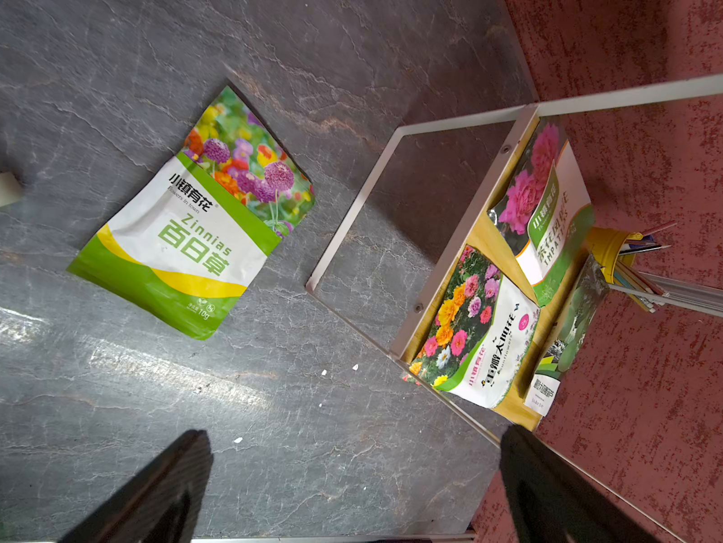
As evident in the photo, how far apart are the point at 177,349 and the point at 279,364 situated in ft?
0.348

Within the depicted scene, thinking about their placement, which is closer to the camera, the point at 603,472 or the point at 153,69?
the point at 153,69

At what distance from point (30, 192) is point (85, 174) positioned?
0.033 metres

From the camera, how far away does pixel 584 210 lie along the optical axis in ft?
0.999

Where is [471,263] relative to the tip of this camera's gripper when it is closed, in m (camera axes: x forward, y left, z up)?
(0.129, -0.082, 0.056)

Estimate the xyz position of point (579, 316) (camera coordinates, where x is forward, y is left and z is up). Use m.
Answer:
(0.361, -0.253, -0.049)

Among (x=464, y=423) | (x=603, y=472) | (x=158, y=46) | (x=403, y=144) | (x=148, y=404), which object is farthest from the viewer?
(x=603, y=472)

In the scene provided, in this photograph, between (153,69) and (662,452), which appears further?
(662,452)

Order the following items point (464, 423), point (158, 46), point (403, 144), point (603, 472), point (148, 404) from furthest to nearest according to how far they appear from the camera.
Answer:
point (603, 472) > point (464, 423) > point (403, 144) > point (148, 404) > point (158, 46)

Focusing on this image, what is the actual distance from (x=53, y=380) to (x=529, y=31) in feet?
2.176

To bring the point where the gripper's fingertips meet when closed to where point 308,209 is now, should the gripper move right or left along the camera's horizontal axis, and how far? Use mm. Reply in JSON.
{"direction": "left", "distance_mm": 52}

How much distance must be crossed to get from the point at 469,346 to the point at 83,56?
33.5 centimetres

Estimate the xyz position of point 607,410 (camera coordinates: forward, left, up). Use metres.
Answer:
(0.736, -0.580, -0.306)

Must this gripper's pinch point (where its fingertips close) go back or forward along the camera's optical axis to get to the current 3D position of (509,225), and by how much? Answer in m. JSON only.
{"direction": "forward", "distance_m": 0.138}

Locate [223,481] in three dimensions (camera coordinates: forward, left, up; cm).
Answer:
(33.9, 15.5, -22.0)

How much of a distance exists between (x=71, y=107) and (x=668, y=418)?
3.439 feet

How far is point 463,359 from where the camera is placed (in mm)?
245

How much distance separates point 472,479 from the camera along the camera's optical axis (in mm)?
701

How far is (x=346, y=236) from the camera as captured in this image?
0.351 m

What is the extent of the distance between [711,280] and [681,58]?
1.780ft

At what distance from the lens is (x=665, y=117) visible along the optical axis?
44.4 cm

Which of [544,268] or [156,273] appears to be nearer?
[156,273]

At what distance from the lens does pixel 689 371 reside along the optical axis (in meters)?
0.678

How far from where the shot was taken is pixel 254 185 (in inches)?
10.78

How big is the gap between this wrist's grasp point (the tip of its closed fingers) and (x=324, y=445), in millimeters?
364

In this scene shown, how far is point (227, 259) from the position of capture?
273 millimetres

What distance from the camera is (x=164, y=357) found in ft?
0.894
